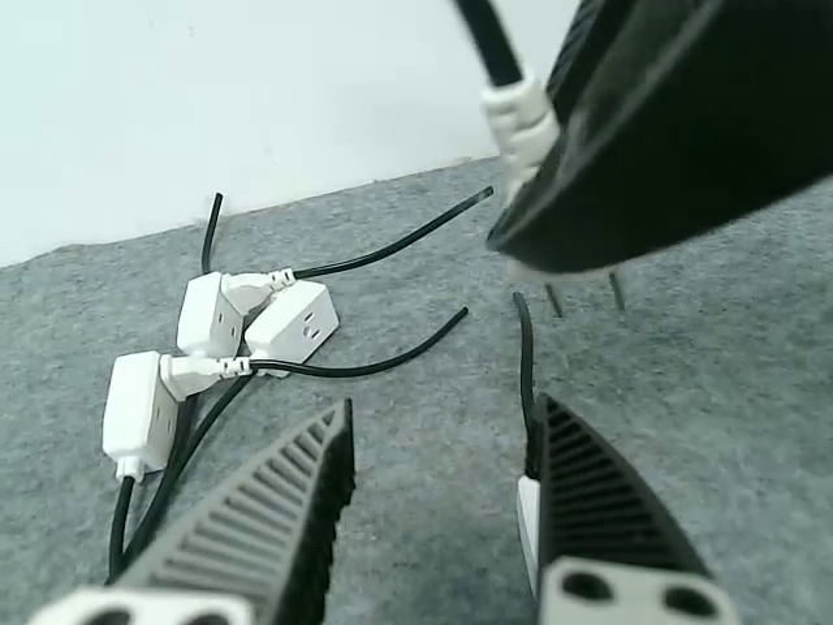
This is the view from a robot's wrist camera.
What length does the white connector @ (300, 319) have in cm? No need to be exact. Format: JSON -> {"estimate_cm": 5}
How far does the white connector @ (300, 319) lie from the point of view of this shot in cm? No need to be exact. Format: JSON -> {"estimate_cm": 30}
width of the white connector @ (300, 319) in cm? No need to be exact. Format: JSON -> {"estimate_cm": 3}
